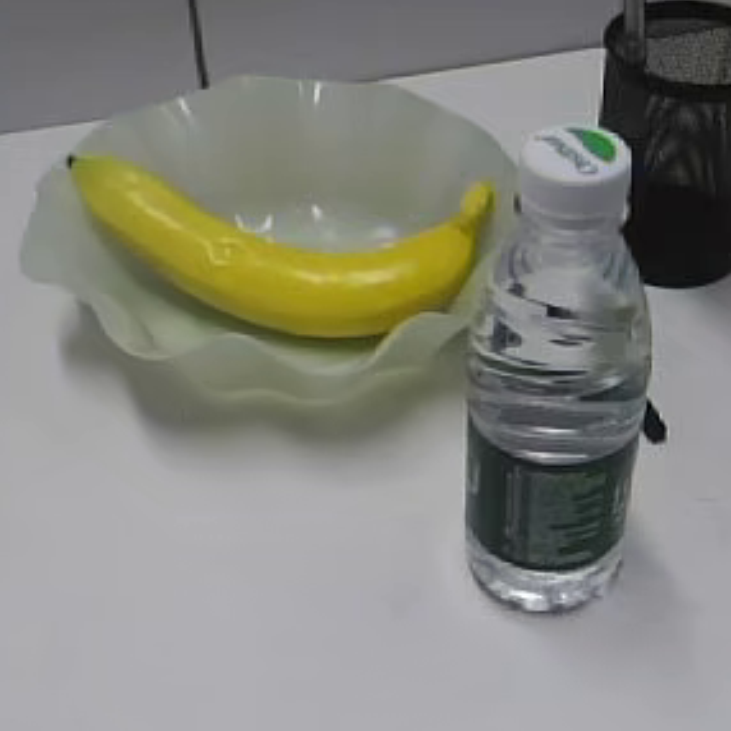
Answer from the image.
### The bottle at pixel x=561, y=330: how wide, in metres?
Approximately 0.054 metres.

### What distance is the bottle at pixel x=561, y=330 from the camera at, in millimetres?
It's roughly 356 millimetres from the lens.

